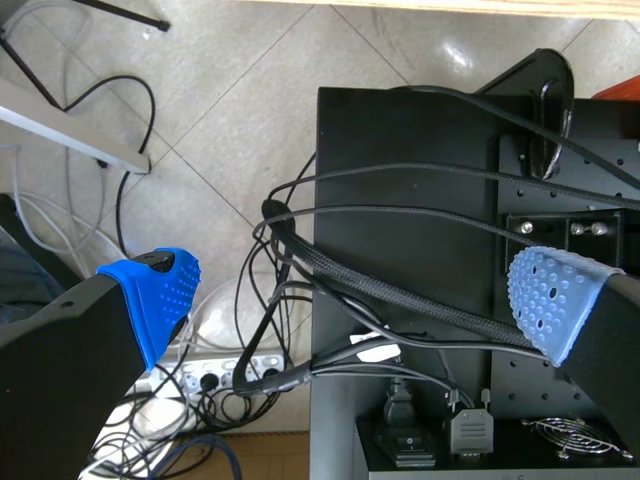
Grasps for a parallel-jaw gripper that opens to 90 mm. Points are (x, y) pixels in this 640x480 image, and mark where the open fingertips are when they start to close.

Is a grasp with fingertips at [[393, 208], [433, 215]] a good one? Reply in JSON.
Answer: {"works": false, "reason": "finger_hits_object"}

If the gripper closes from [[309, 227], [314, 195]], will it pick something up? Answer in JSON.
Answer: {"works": false, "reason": "off_balance"}

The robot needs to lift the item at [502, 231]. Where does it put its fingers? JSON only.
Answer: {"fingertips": [[406, 229], [412, 192]]}

